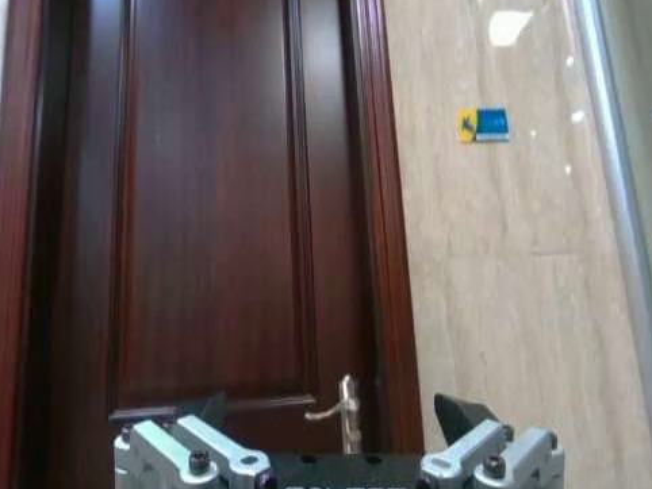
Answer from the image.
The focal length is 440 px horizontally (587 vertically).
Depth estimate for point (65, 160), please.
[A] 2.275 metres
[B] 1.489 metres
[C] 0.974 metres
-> [C]
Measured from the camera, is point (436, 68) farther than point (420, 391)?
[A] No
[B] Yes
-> [B]
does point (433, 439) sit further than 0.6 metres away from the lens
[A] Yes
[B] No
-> [A]
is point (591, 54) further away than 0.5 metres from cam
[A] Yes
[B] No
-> [A]
